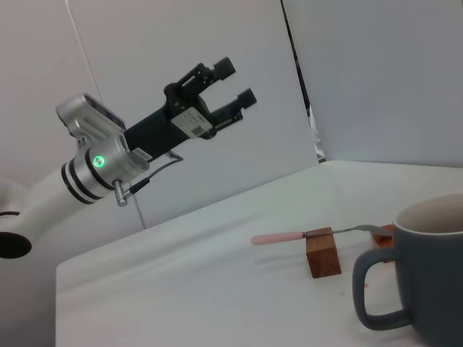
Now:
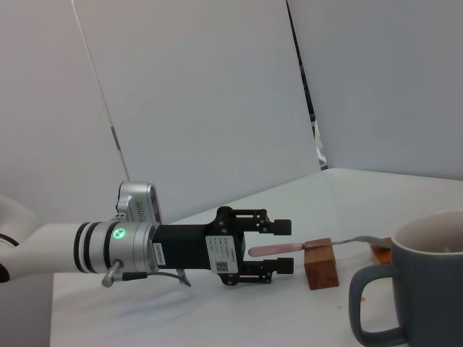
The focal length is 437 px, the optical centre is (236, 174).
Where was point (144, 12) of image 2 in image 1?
[137, 10]
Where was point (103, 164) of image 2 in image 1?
hidden
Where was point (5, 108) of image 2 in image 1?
[2, 110]
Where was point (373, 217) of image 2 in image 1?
[373, 206]
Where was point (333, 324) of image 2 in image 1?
[337, 310]
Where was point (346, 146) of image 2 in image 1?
[344, 138]
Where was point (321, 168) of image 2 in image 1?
[319, 161]
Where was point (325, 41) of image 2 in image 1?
[320, 34]
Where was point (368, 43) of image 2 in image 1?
[362, 33]
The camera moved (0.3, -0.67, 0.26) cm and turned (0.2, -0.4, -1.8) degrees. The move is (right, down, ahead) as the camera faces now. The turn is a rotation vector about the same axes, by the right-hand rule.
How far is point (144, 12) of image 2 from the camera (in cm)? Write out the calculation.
In image 1: (137, 10)
Lens distortion: small
Corrected for the turn = (137, 10) rotated by (-0.2, 0.4, 1.8) degrees = (145, 9)
Shift in y = 9 - 12 = -3 px, too small to triangulate
Depth: about 80.5 cm
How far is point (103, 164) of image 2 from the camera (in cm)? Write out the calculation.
In image 1: hidden, so can't triangulate
Depth: about 81.5 cm
